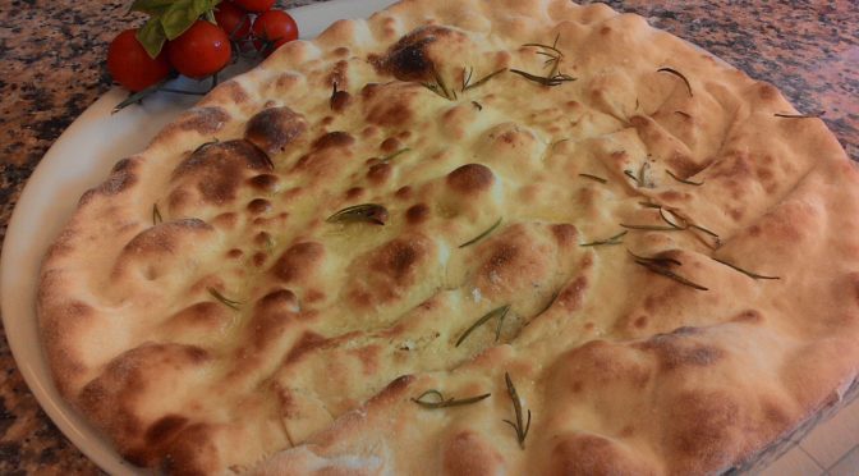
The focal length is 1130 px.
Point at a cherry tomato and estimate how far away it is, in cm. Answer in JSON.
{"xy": [134, 63], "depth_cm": 52.0}
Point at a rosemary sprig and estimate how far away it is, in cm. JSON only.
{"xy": [670, 223], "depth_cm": 41.4}
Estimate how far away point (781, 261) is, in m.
0.405
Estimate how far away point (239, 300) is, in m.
0.409
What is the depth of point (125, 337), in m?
0.397
